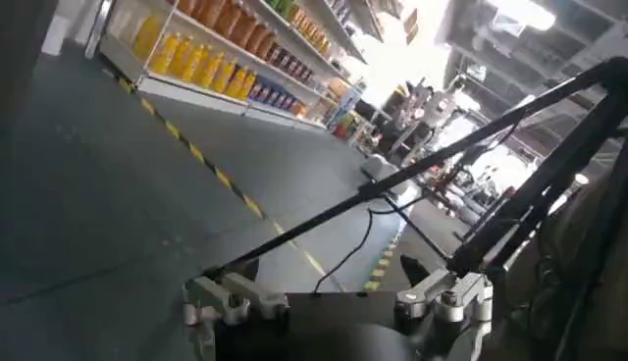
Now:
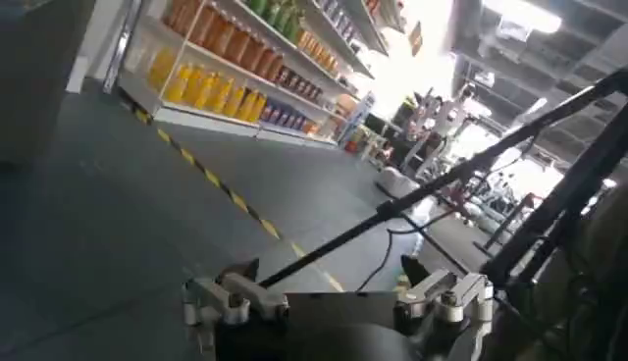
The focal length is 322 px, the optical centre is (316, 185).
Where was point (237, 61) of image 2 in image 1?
[228, 34]
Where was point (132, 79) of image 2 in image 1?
[116, 46]
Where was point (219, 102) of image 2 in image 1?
[207, 76]
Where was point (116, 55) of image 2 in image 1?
[98, 18]
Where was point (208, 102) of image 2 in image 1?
[196, 75]
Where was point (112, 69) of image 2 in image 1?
[94, 32]
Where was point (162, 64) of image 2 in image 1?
[148, 32]
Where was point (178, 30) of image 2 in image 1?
out of view
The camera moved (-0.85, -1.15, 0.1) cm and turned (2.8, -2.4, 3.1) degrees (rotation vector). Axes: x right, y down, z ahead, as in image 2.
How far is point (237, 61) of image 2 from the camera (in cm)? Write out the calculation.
Same point in image 1: (228, 34)
Lens distortion: small
Without the rotation = (228, 34) rotated by (-2.8, 2.4, -3.1) degrees = (237, 59)
Shift in y = 59 − 61 = -2 px, too small to triangulate
Depth ≈ 182.1 cm
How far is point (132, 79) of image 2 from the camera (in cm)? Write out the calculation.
Same point in image 1: (116, 46)
Lens distortion: small
Without the rotation = (116, 46) rotated by (-2.8, 2.4, -3.1) degrees = (131, 78)
Shift in x = 131 − 132 = -1 px, too small to triangulate
Depth ≈ 156.8 cm
